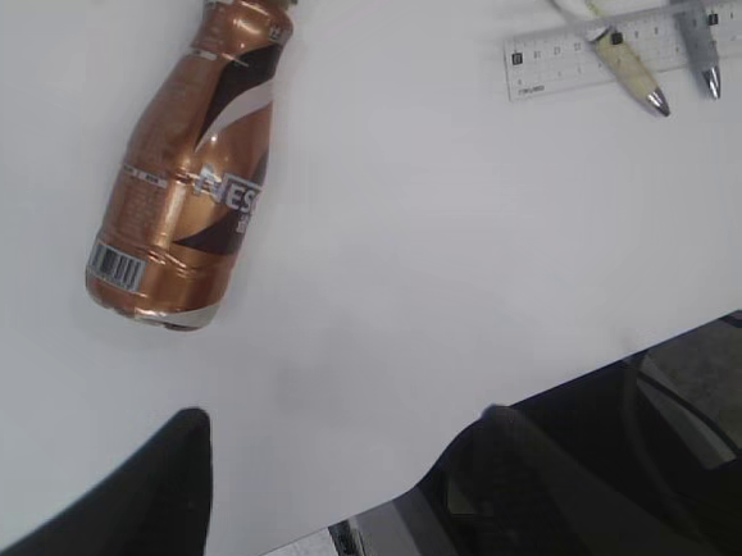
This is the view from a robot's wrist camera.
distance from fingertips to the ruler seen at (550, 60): 25.4 cm
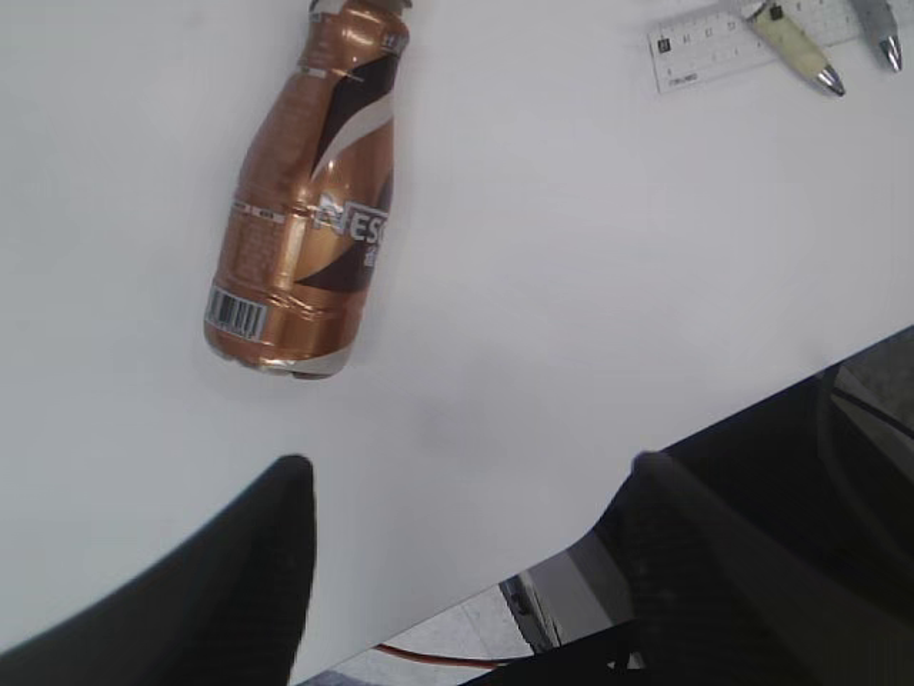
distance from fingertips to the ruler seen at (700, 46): 25.5 cm
